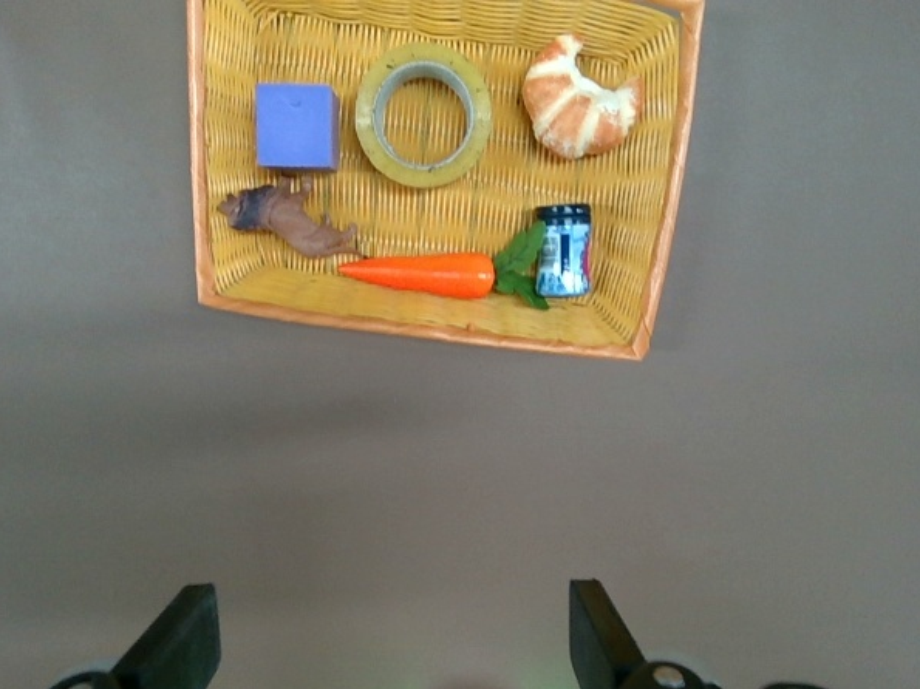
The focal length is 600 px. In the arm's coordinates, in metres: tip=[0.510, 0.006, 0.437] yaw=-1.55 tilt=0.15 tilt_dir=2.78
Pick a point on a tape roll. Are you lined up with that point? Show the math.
Tape roll: at (408, 62)
Spot straight below the gripper: (442, 333)
Gap right in the image ≈ -0.025 m
Gap up in the image ≈ 0.221 m
Image right, in the arm's axes = (cos(yaw), sin(yaw)) = (cos(-1.55), sin(-1.55)) = (0.021, -1.000)
Image up, in the arm's axes = (-sin(yaw), cos(yaw)) = (1.000, 0.021)
Move = gap right × image right + gap up × image up = -0.025 × (0.021, -1.000) + 0.221 × (1.000, 0.021) = (0.220, 0.030) m
New position = tip + move = (0.510, 0.006) + (0.220, 0.030) = (0.730, 0.036) m
Length of the move = √(0.220² + 0.030²) = 0.222 m
Lined up (within 0.02 m)? 0.222 ≥ 0.02, so no
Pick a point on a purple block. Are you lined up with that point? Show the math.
Purple block: at (296, 115)
Spot straight below the gripper: (442, 333)
Gap right in the image ≈ -0.115 m
Gap up in the image ≈ 0.179 m
Image right, in the arm's axes = (cos(yaw), sin(yaw)) = (cos(-1.55), sin(-1.55)) = (0.021, -1.000)
Image up, in the arm's axes = (-sin(yaw), cos(yaw)) = (1.000, 0.021)
Move = gap right × image right + gap up × image up = -0.115 × (0.021, -1.000) + 0.179 × (1.000, 0.021) = (0.177, 0.119) m
New position = tip + move = (0.510, 0.006) + (0.177, 0.119) = (0.687, 0.125) m
Length of the move = √(0.177² + 0.119²) = 0.213 m
Lined up (within 0.02 m)? 0.213 ≥ 0.02, so no
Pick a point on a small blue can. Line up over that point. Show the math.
Small blue can: at (563, 261)
Spot straight below the gripper: (442, 333)
Gap right in the image ≈ 0.105 m
Gap up in the image ≈ 0.060 m
Image right, in the arm's axes = (cos(yaw), sin(yaw)) = (cos(-1.55), sin(-1.55)) = (0.021, -1.000)
Image up, in the arm's axes = (-sin(yaw), cos(yaw)) = (1.000, 0.021)
Move = gap right × image right + gap up × image up = 0.105 × (0.021, -1.000) + 0.060 × (1.000, 0.021) = (0.062, -0.104) m
New position = tip + move = (0.510, 0.006) + (0.062, -0.104) = (0.572, -0.098) m
Length of the move = √(0.062² + (-0.104)²) = 0.121 m
Lined up already (within 0.02 m)? 0.121 ≥ 0.02, so no
